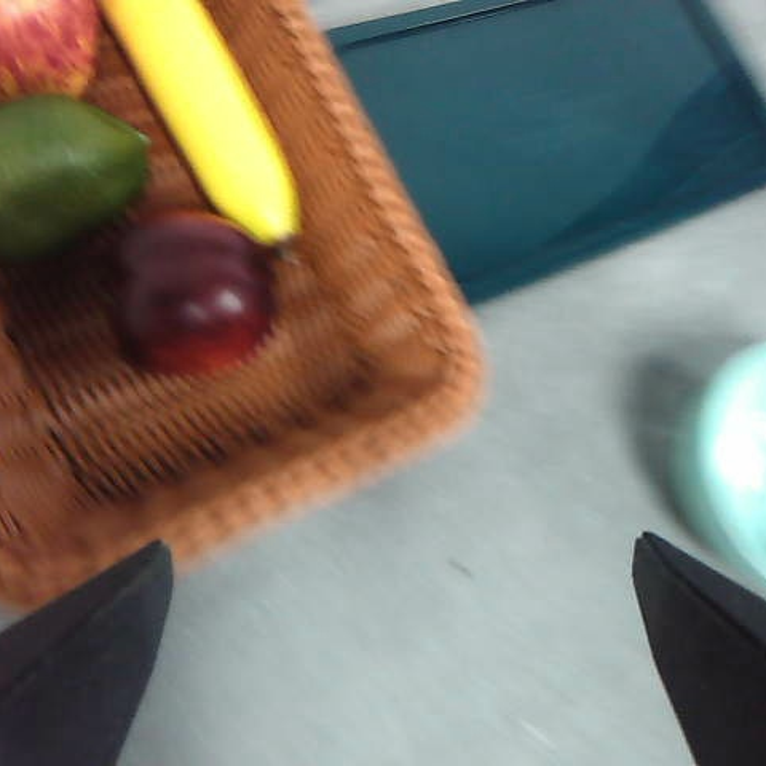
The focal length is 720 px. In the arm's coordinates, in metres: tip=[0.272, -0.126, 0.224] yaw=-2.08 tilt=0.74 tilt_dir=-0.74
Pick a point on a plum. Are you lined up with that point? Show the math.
Plum: at (193, 294)
Where the gripper would land, going straight down: (311, 616)
Offset right in the picture ≈ -0.054 m
Offset up in the picture ≈ 0.106 m
Picture right, in the arm's axes = (cos(yaw), sin(yaw)) = (cos(-2.08), sin(-2.08)) = (-0.487, -0.873)
Picture up, in the arm's axes = (-sin(yaw), cos(yaw)) = (0.873, -0.487)
Move = offset right × picture right + offset up × picture up = -0.054 × (-0.487, -0.873) + 0.106 × (0.873, -0.487) = (0.119, -0.004) m
Target = tip + move = (0.272, -0.126) + (0.119, -0.004) = (0.391, -0.130) m
Length of the move = √(0.119² + (-0.004)²) = 0.119 m
Lined up (within 0.02 m)? 0.119 ≥ 0.02, so no
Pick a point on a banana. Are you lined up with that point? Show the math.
Banana: at (205, 110)
Where the gripper would land, going straight down: (311, 616)
Offset right in the picture ≈ -0.058 m
Offset up in the picture ≈ 0.198 m
Picture right, in the arm's axes = (cos(yaw), sin(yaw)) = (cos(-2.08), sin(-2.08)) = (-0.487, -0.873)
Picture up, in the arm's axes = (-sin(yaw), cos(yaw)) = (0.873, -0.487)
Move = offset right × picture right + offset up × picture up = -0.058 × (-0.487, -0.873) + 0.198 × (0.873, -0.487) = (0.201, -0.046) m
Target = tip + move = (0.272, -0.126) + (0.201, -0.046) = (0.473, -0.172) m
Length of the move = √(0.201² + (-0.046)²) = 0.206 m
Lined up (within 0.02 m)? 0.206 ≥ 0.02, so no
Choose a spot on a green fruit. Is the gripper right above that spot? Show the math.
Green fruit: at (31, 171)
Where the gripper would land, going straight down: (311, 616)
Offset right in the picture ≈ -0.116 m
Offset up in the picture ≈ 0.155 m
Picture right, in the arm's axes = (cos(yaw), sin(yaw)) = (cos(-2.08), sin(-2.08)) = (-0.487, -0.873)
Picture up, in the arm's axes = (-sin(yaw), cos(yaw)) = (0.873, -0.487)
Move = offset right × picture right + offset up × picture up = -0.116 × (-0.487, -0.873) + 0.155 × (0.873, -0.487) = (0.192, 0.026) m
Target = tip + move = (0.272, -0.126) + (0.192, 0.026) = (0.464, -0.100) m
Length of the move = √(0.192² + 0.026²) = 0.194 m
Lined up (within 0.02 m)? 0.194 ≥ 0.02, so no
